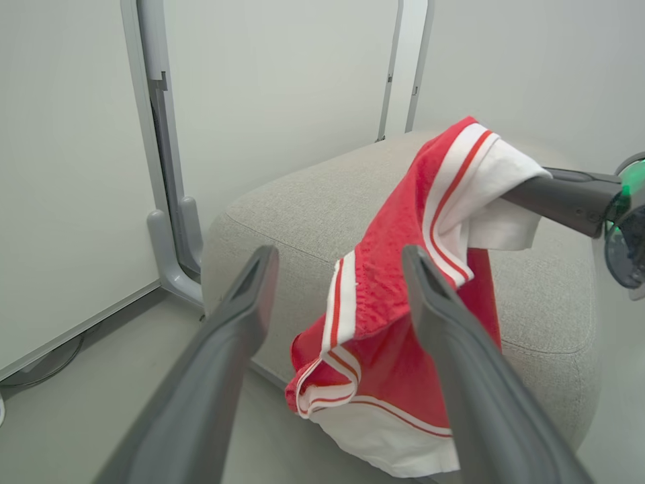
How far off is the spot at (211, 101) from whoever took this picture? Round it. The camera is 29 in from the spot at (211, 101).
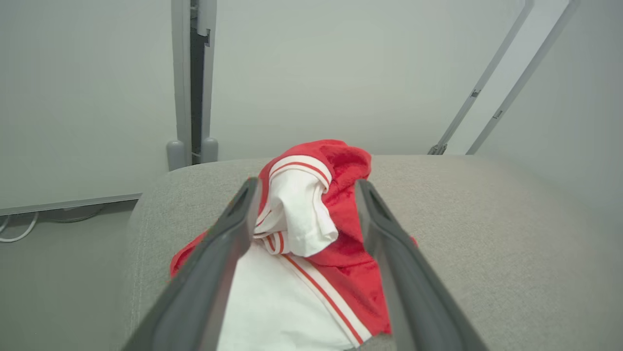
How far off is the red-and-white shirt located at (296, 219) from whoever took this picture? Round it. The camera is 7 in from the red-and-white shirt located at (296, 219).
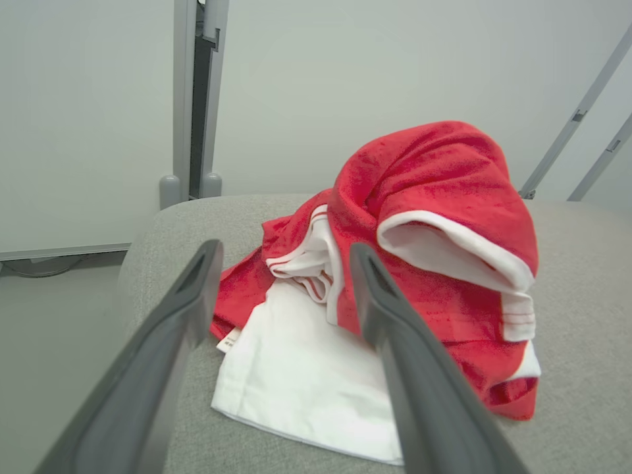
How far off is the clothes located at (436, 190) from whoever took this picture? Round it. The camera is 7 in from the clothes located at (436, 190).
